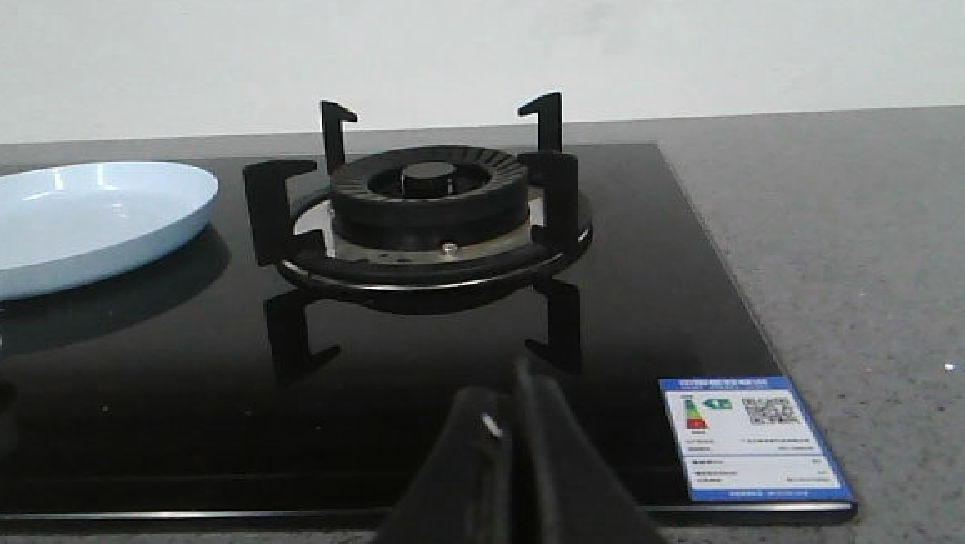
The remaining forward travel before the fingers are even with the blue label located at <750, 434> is 12.7 centimeters.
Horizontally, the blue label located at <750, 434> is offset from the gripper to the right.
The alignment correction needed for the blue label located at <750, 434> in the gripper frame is 7.9 centimeters to the right and 8.6 centimeters down.
